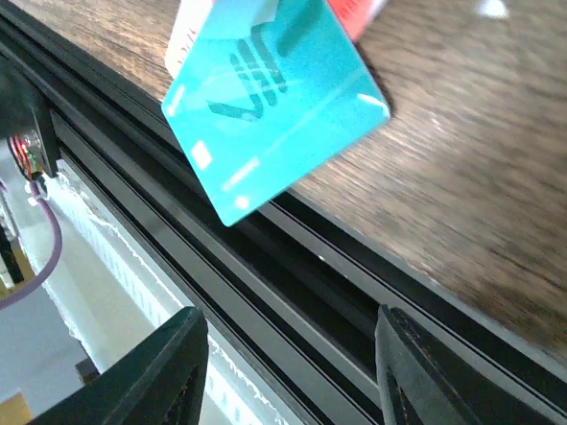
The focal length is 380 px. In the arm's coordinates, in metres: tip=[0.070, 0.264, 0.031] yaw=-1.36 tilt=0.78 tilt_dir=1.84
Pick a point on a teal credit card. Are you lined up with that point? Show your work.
Teal credit card: pixel (267, 99)
Going straight down, the gripper lands at: (366, 271)
Offset right in the picture ≈ -0.029 m
Offset up in the picture ≈ 0.050 m
Picture right, in the arm's axes = (cos(yaw), sin(yaw)) = (cos(-1.36), sin(-1.36)) = (0.209, -0.978)
Picture up, in the arm's axes = (-sin(yaw), cos(yaw)) = (0.978, 0.209)
Move = offset right * picture right + offset up * picture up = -0.029 * (0.209, -0.978) + 0.050 * (0.978, 0.209) = (0.043, 0.039) m
New position = tip + move = (0.070, 0.264) + (0.043, 0.039) = (0.113, 0.303) m
Distance to move = sqrt(0.043^2 + 0.039^2) = 0.058 m
Lined up (within 0.02 m)? 0.058 >= 0.02, so no
